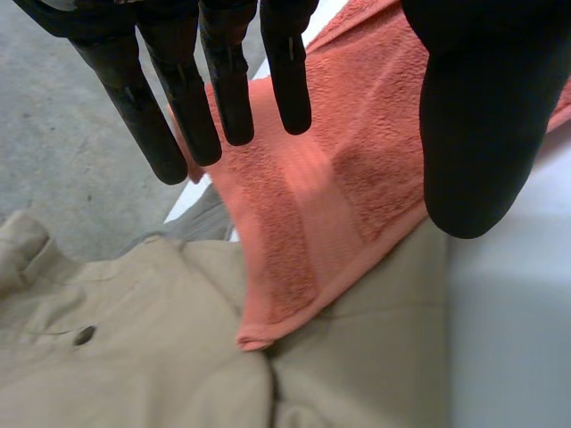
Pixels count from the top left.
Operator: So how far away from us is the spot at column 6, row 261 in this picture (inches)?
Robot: 10.2 inches from the camera.
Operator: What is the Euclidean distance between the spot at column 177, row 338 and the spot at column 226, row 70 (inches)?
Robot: Straight line: 5.4 inches.
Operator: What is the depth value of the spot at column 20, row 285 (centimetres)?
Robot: It's about 26.5 centimetres away.
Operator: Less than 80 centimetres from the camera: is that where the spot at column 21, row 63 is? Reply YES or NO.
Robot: YES
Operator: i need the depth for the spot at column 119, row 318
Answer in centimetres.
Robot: That's 24.0 centimetres.
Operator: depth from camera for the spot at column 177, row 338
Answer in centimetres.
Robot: The camera is 18.8 centimetres from the spot at column 177, row 338.
